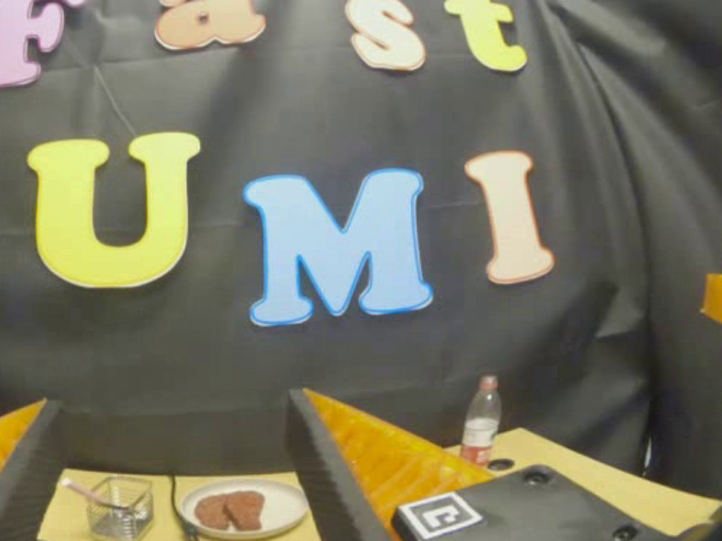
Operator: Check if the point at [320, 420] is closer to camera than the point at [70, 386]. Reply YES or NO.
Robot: YES
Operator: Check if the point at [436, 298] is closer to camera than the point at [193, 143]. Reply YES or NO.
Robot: NO
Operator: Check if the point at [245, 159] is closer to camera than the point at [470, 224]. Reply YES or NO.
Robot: YES
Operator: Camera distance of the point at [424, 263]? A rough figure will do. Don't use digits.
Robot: one hundred one centimetres
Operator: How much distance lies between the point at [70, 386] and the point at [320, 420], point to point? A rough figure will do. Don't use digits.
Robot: eighty-five centimetres
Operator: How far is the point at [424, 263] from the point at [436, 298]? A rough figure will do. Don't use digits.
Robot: nine centimetres
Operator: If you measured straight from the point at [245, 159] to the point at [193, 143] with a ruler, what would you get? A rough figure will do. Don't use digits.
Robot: twelve centimetres
